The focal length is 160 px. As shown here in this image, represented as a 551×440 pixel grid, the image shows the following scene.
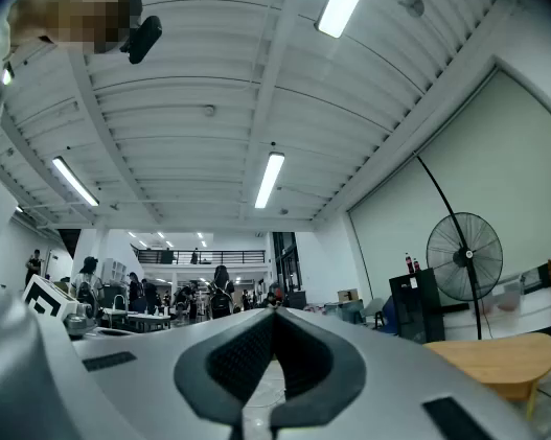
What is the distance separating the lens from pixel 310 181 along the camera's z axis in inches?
110.87

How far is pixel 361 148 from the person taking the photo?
2210 millimetres

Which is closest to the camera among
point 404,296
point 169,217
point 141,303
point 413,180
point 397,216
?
point 404,296

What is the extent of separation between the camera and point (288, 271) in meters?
5.610

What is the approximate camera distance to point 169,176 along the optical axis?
2.227 meters

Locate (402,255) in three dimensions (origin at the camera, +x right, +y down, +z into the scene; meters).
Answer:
(1.943, 0.513, 1.991)

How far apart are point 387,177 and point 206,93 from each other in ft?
9.248

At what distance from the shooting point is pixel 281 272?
5.618 metres

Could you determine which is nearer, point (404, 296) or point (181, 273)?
point (404, 296)

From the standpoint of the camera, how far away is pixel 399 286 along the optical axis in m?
1.350

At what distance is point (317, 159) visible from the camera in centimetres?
235.5

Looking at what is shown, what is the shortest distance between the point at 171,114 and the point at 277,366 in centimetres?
355.6

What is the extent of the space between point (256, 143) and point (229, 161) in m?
0.552

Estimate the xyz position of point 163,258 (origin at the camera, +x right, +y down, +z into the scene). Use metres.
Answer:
(-4.240, 1.397, 5.138)

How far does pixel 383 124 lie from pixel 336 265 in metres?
2.771

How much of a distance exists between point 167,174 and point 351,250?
3.494 m

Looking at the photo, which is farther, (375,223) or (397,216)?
(375,223)

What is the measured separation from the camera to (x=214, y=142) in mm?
1892

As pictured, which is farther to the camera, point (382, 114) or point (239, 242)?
point (239, 242)

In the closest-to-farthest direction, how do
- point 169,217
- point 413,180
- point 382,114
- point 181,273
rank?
point 382,114 < point 413,180 < point 169,217 < point 181,273

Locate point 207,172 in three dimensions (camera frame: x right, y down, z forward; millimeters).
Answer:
(-1054, -743, 2326)

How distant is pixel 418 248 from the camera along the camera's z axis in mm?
1737

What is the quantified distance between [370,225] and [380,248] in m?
0.470
